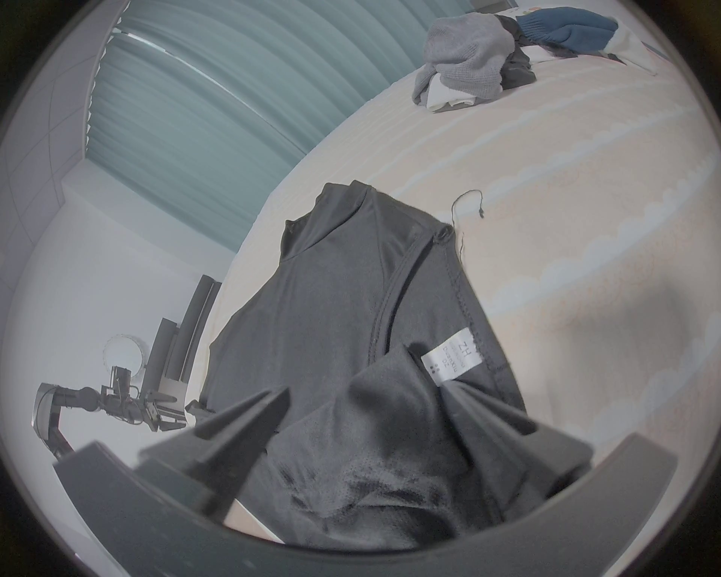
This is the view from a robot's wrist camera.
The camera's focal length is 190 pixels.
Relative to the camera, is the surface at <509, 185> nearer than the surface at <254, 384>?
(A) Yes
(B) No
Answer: A
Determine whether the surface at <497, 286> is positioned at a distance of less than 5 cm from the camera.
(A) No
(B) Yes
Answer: A
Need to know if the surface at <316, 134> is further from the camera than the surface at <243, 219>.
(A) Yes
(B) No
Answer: B
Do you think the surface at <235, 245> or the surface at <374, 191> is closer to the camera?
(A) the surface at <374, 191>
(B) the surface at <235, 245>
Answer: A
